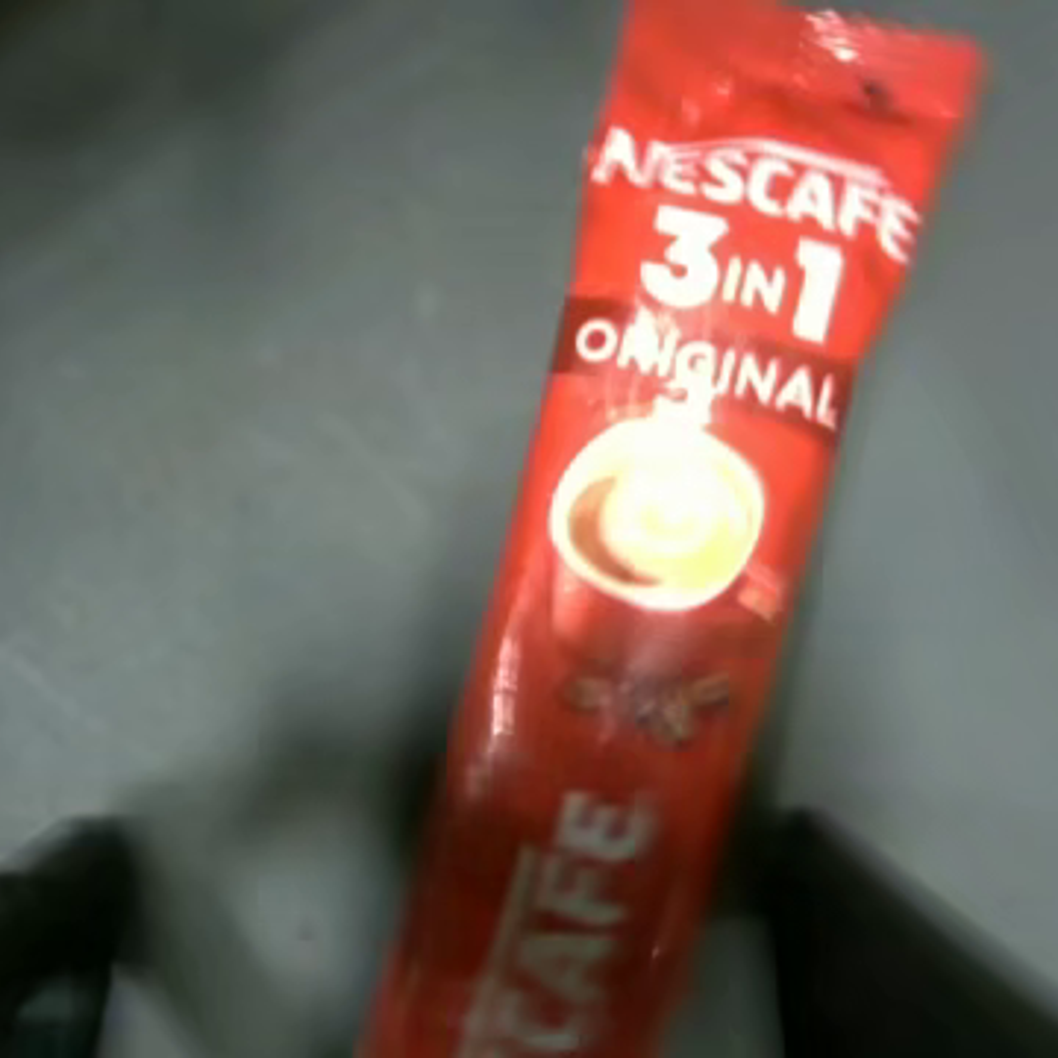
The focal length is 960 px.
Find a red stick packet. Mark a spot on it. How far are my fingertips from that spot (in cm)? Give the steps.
Where the fingertips would meet: pixel (440, 869), depth ≈ 9.5 cm
Red stick packet: pixel (783, 116), depth ≈ 8.6 cm
Forward = object depth − fingertip depth = 8.6 − 9.5 = -0.9 cm
Right of the fingertips ≈ 3.1 cm
Down from the fingertips ≈ -7.1 cm
Total distance = √(forward² + right² + down²) = √((-0.9)² + 3.1² + (-7.1)²) = 7.8 cm
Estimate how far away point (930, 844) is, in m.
0.10
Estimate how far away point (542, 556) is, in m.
0.08
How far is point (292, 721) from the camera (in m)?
0.10
